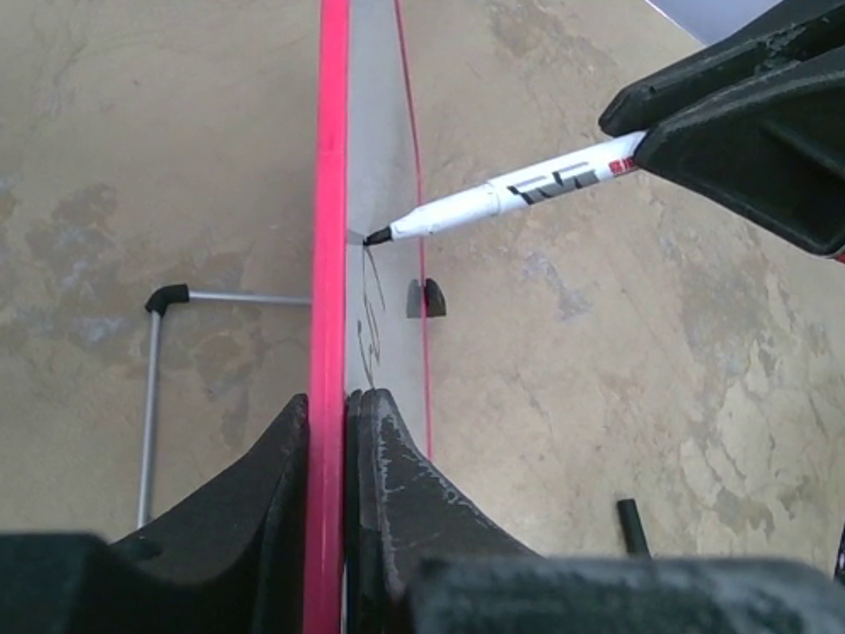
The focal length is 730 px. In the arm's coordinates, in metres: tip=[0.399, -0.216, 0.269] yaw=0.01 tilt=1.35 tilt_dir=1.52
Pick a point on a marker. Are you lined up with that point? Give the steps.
Marker: at (590, 166)
Going straight down, the gripper lands at: (343, 402)
Error right in the image ≈ 0.064 m
Error up in the image ≈ 0.069 m
Image right, in the arm's axes = (cos(yaw), sin(yaw)) = (cos(0.01), sin(0.01)) = (1.000, 0.010)
Image up, in the arm's axes = (-sin(yaw), cos(yaw)) = (-0.010, 1.000)
Move = error right × image right + error up × image up = 0.064 × (1.000, 0.010) + 0.069 × (-0.010, 1.000) = (0.063, 0.070) m
Target = tip + move = (0.399, -0.216) + (0.063, 0.070) = (0.462, -0.146) m
Length of the move = √(0.063² + 0.070²) = 0.094 m
Lined up (within 0.02 m)? 0.094 ≥ 0.02, so no
